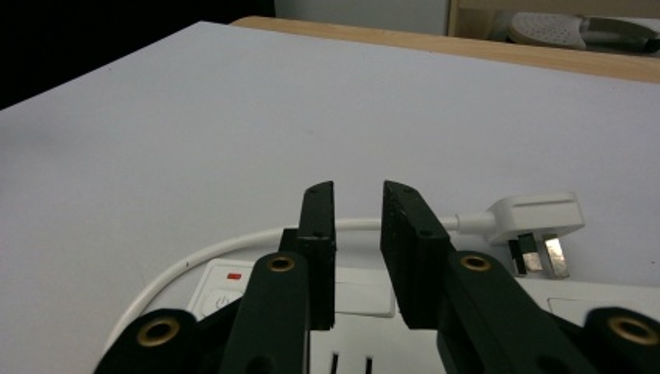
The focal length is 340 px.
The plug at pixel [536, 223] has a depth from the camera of 15.0 centimeters.
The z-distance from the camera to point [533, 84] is 28.9 centimeters.
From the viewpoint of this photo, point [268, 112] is 31.3 centimeters away.
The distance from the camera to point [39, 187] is 27.5 centimeters.
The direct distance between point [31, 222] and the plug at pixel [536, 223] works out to 32.2 centimeters.
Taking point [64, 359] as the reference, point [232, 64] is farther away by 24.5 centimeters.
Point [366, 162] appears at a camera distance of 24.3 centimeters.
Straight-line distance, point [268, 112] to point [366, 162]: 12.0 centimeters.
